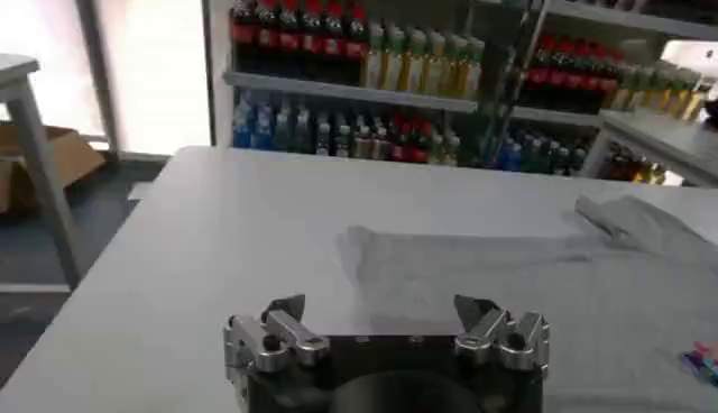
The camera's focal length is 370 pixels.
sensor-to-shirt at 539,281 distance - 0.395 m
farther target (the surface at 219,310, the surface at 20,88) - the surface at 20,88
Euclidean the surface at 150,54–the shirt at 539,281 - 1.903 m
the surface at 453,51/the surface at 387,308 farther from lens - the surface at 453,51
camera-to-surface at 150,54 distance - 1.685 m
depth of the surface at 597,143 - 1.313 m
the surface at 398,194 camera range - 0.514 m
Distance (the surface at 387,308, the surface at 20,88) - 0.944 m
